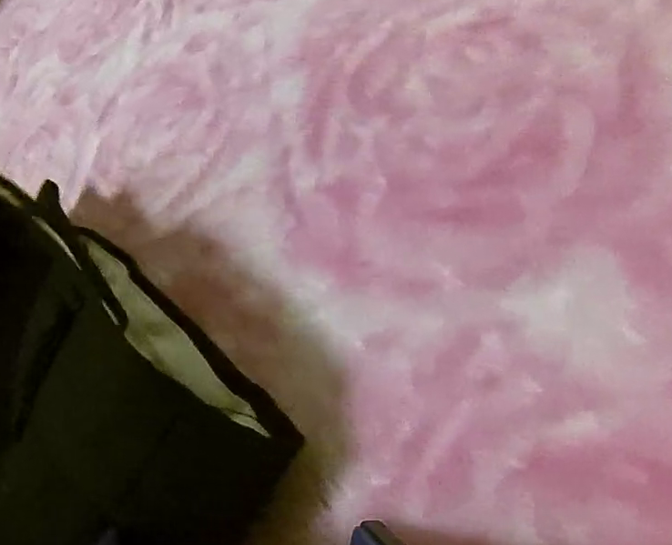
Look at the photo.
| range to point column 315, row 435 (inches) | 7.0 |
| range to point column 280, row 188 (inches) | 8.8 |
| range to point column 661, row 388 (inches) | 5.3 |
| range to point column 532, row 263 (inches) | 6.4 |
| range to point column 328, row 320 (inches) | 7.6 |
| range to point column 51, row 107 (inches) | 14.1 |
